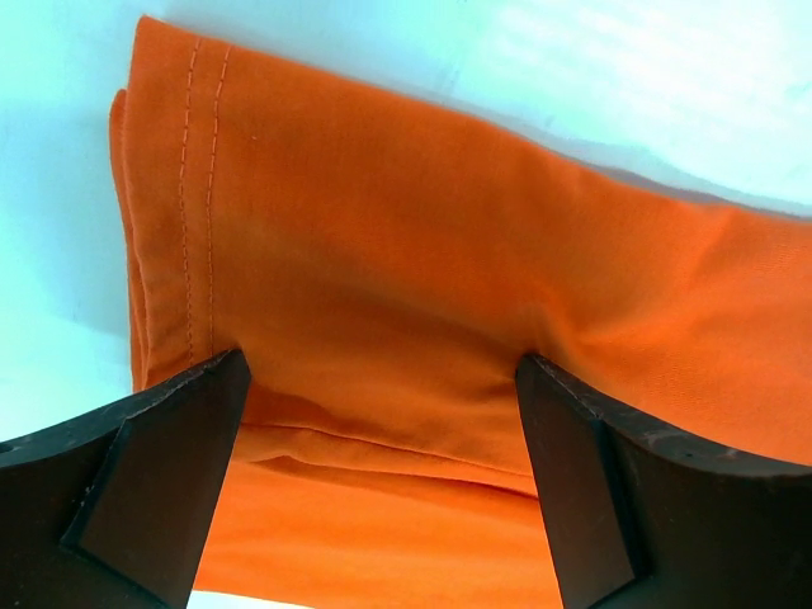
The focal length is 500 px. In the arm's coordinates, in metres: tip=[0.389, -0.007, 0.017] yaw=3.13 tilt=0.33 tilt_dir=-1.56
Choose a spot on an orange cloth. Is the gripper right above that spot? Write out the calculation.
Orange cloth: pixel (444, 254)
Where the gripper would land: (378, 365)
Error right in the picture ≈ 0.018 m
Error up in the picture ≈ 0.039 m
Picture right, in the arm's axes = (cos(yaw), sin(yaw)) = (cos(3.13), sin(3.13)) = (-1.000, 0.012)
Picture up, in the arm's axes = (-sin(yaw), cos(yaw)) = (-0.012, -1.000)
Move = error right * picture right + error up * picture up = 0.018 * (-1.000, 0.012) + 0.039 * (-0.012, -1.000) = (-0.018, -0.039) m
New position = tip + move = (0.389, -0.007) + (-0.018, -0.039) = (0.371, -0.046) m
Length of the move = sqrt((-0.018)^2 + (-0.039)^2) = 0.043 m
Lined up (within 0.02 m)? 0.043 >= 0.02, so no
